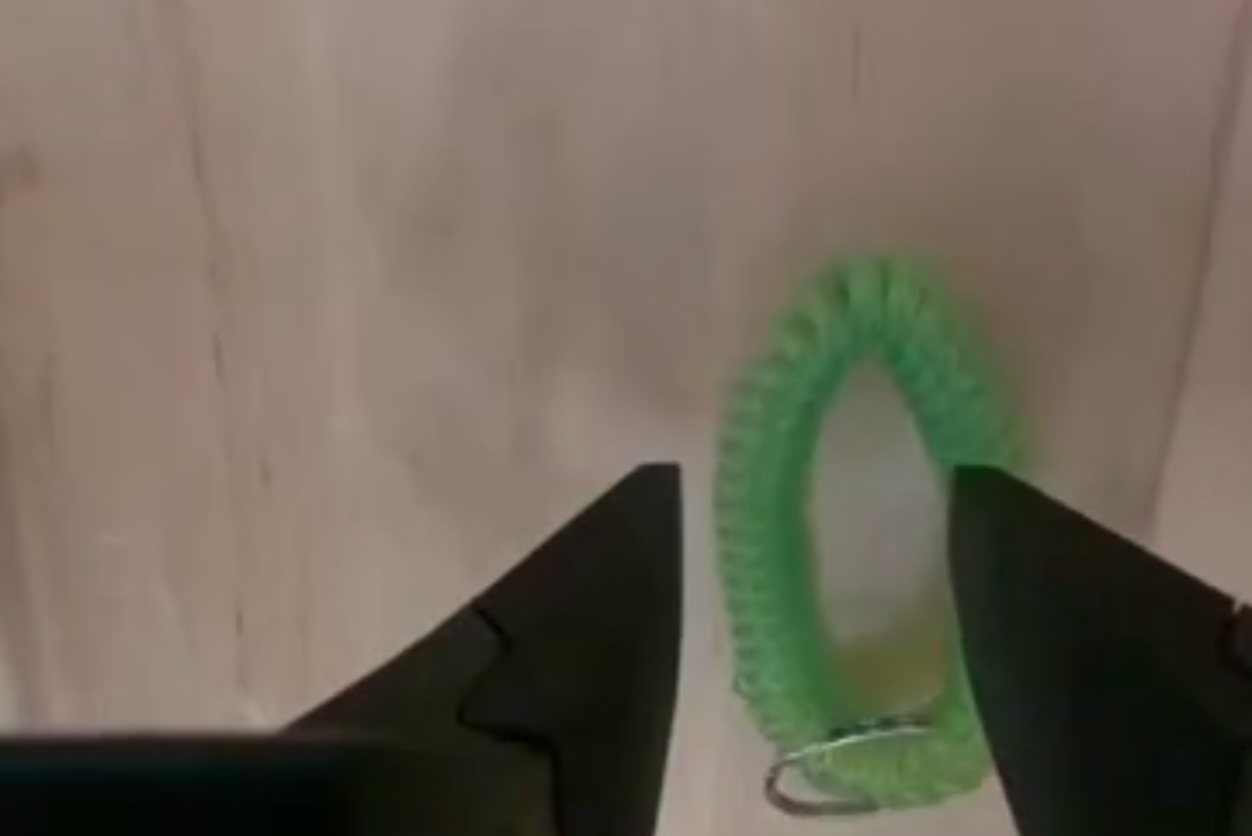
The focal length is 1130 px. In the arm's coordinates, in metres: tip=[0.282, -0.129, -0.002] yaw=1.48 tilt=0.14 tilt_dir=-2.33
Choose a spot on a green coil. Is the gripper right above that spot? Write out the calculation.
Green coil: pixel (875, 313)
Going straight down, the gripper lands at: (827, 474)
Offset right in the picture ≈ 0.004 m
Offset up in the picture ≈ 0.018 m
Picture right, in the arm's axes = (cos(yaw), sin(yaw)) = (cos(1.48), sin(1.48)) = (0.091, 0.996)
Picture up, in the arm's axes = (-sin(yaw), cos(yaw)) = (-0.996, 0.091)
Move = offset right × picture right + offset up × picture up = 0.004 × (0.091, 0.996) + 0.018 × (-0.996, 0.091) = (-0.018, 0.006) m
New position = tip + move = (0.282, -0.129) + (-0.018, 0.006) = (0.264, -0.123) m
Distance to move = √((-0.018)² + 0.006²) = 0.019 m
Lined up (within 0.02 m)? 0.019 < 0.02, so yes
